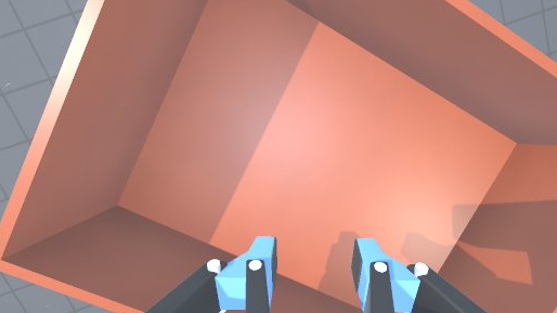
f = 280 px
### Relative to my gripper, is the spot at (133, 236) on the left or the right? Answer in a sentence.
In the photo, the spot at (133, 236) is found to the left of the gripper.

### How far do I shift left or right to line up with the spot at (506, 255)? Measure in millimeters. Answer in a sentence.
To be in line with the spot at (506, 255), the fingertips should slide 115 millimeters to the right.

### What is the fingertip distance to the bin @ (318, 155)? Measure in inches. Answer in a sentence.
The bin @ (318, 155) sits 3 inches from the gripper's fingertips.

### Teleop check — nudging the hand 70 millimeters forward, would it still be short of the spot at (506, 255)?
No

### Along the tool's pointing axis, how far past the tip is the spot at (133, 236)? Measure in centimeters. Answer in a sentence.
The approach-axis offset between the TCP and the spot at (133, 236) is 3 centimeters.

